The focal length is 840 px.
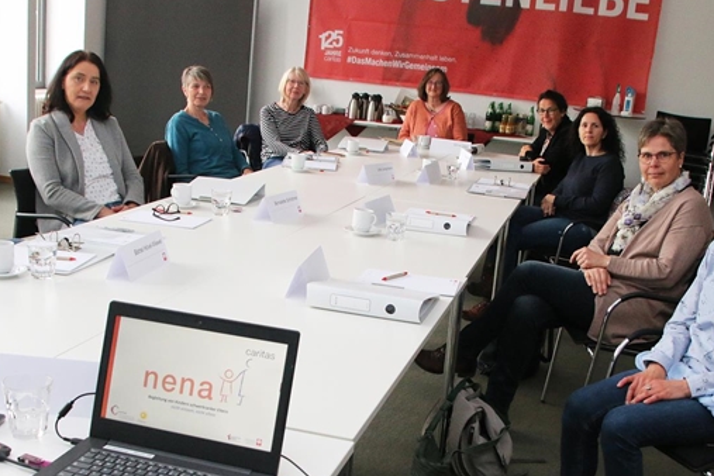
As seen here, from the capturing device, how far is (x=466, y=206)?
402 cm

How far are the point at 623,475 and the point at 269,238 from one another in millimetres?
1445

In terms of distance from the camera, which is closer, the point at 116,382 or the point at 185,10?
the point at 116,382

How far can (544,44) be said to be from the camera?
7602 millimetres

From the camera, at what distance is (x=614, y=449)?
2165 mm

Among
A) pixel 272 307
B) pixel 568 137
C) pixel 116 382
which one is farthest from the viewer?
pixel 568 137

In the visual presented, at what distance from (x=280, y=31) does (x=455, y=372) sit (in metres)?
5.64

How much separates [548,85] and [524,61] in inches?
12.1

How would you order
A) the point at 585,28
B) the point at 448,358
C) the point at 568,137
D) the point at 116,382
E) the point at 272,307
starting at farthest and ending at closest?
the point at 585,28 > the point at 568,137 > the point at 448,358 > the point at 272,307 > the point at 116,382

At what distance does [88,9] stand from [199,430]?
22.7 feet

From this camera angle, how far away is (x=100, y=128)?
399 centimetres

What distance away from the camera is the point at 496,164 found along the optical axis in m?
5.55

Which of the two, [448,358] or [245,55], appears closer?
[448,358]

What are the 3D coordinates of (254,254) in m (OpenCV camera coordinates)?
(-0.33, 0.05, 2.74)

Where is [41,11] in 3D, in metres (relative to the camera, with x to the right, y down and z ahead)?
(-2.76, -1.97, 7.54)

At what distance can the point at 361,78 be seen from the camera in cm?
806

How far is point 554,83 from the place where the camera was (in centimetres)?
762

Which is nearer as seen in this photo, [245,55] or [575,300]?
[575,300]

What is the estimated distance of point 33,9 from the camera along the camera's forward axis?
6918 mm

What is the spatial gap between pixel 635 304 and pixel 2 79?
18.9 ft

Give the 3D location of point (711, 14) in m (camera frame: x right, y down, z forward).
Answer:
(3.04, -1.91, 7.24)

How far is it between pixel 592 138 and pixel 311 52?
13.6 ft

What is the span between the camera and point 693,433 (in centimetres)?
213
